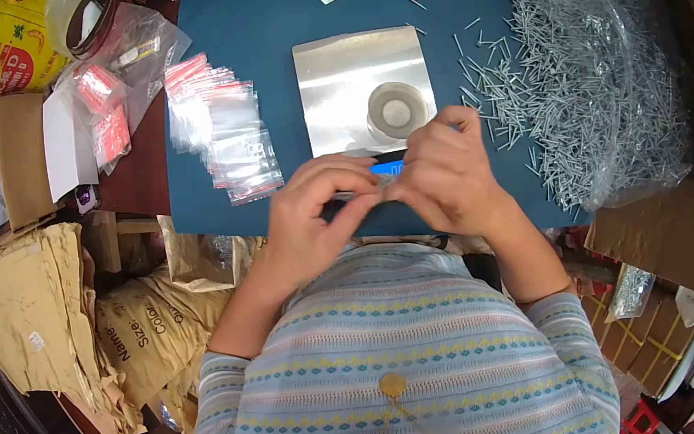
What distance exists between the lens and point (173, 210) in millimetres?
381

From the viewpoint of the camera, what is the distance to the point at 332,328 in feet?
0.684

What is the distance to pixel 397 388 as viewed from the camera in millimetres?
173

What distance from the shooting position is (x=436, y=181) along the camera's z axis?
0.176m

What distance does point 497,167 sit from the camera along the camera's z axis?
36.6cm

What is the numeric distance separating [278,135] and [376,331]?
26.3cm

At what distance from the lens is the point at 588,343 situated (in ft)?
0.590

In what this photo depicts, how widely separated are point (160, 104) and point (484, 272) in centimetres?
58.1

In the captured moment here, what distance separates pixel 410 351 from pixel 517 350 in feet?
0.287

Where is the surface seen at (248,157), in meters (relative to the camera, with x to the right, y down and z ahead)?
(-0.133, -0.079, 0.359)

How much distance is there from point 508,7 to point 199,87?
49.1 centimetres

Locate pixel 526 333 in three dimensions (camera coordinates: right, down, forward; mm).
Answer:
(149, 100, 187)

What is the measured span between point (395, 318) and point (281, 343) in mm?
95

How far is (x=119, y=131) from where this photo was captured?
33.6cm

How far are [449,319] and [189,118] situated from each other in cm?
40.3

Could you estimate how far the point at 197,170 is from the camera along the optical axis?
36.8 cm

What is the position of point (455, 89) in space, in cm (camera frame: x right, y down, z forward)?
(14.8, -17.4, 34.0)

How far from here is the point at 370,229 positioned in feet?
1.289
